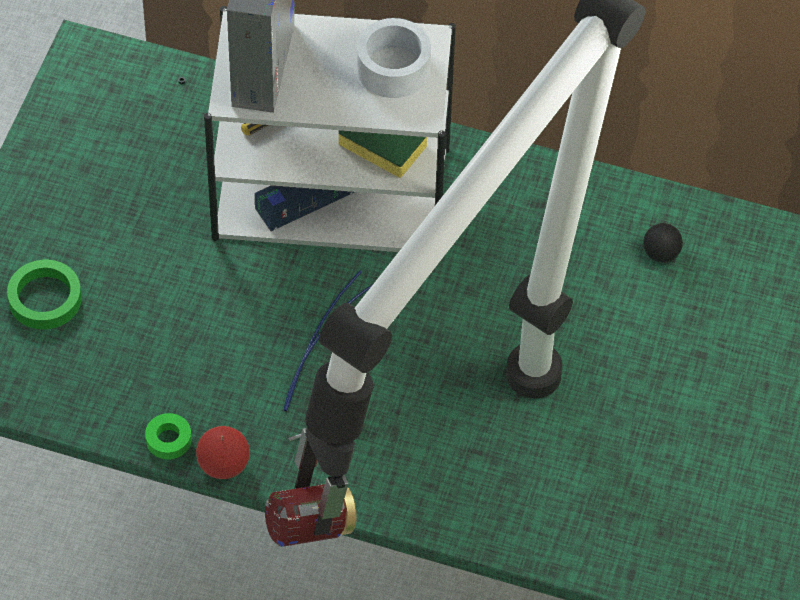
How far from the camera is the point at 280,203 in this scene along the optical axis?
14.171 feet

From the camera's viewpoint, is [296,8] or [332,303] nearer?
[332,303]

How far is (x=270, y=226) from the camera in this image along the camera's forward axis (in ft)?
14.203

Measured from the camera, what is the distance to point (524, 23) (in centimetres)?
474.4

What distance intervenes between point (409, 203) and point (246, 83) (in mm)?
412

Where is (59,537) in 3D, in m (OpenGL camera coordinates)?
(-0.576, -0.402, -5.081)

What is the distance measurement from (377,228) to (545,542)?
1.836 ft

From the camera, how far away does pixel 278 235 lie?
4.337 metres

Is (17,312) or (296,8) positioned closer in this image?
(17,312)

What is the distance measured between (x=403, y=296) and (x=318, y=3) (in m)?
1.396

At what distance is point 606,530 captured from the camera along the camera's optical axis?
13.417ft

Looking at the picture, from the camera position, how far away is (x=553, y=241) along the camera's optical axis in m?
3.942

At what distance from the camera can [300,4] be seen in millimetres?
4885

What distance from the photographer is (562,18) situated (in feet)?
15.436

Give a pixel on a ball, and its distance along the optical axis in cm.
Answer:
(663, 242), 429.1 cm

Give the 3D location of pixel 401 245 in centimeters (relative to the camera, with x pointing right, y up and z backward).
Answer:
(0.2, 7.9, -433.1)

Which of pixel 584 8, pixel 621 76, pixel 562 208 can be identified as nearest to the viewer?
pixel 584 8

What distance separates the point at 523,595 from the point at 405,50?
122.4 centimetres
